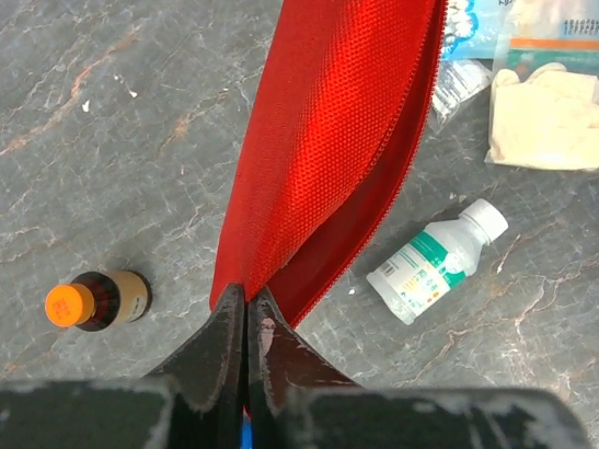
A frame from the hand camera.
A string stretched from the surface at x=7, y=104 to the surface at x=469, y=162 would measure 41.8 cm.
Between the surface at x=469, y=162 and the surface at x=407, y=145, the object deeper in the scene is the surface at x=469, y=162.
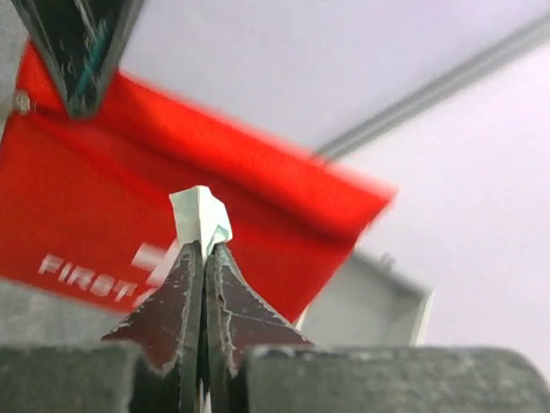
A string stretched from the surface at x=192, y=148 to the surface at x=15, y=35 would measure 44.8 cm.
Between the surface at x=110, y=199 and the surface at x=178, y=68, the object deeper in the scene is the surface at x=178, y=68.
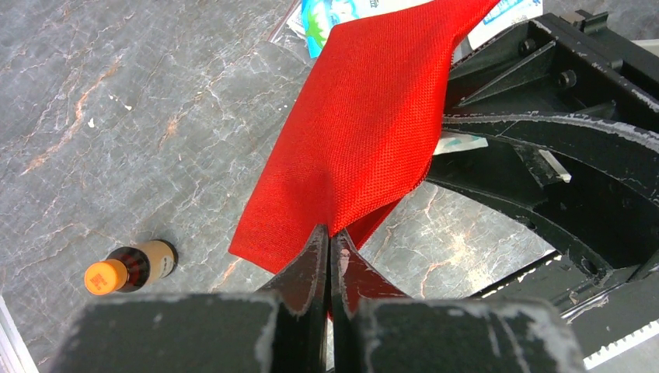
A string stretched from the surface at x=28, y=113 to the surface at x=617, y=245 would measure 55.6 cm.
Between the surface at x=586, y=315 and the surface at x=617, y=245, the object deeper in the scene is the surface at x=586, y=315.
